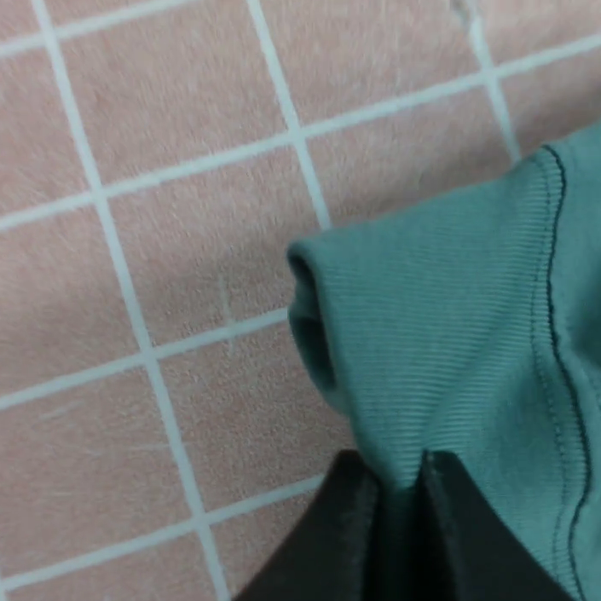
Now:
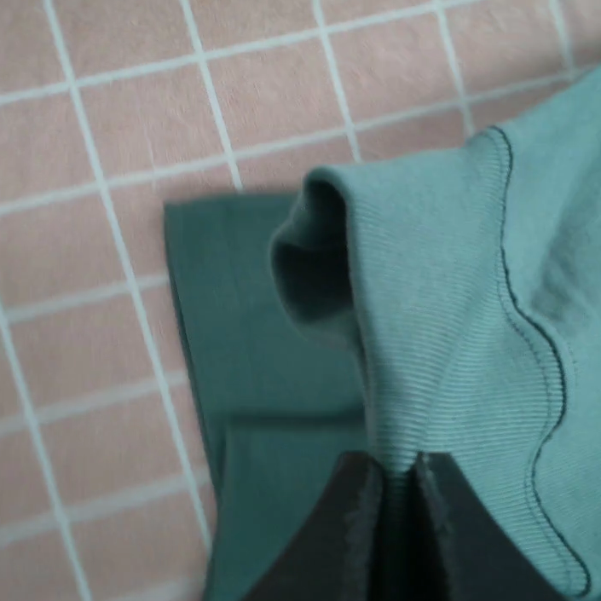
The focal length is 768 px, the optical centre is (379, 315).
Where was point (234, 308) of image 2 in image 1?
hidden
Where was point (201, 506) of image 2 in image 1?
out of view
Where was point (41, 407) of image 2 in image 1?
out of view
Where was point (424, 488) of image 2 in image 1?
on the gripper
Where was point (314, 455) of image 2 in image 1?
out of view
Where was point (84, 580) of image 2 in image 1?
out of view
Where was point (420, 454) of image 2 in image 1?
on the gripper
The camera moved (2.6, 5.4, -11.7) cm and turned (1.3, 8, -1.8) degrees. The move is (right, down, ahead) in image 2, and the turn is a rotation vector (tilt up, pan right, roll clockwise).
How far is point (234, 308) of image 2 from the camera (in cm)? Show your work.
Match in image 1: hidden, so can't triangulate
Depth by eye ≈ 28.2 cm
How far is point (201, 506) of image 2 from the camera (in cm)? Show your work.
Match in image 1: out of view, so can't triangulate
Depth by eye ≈ 28.1 cm
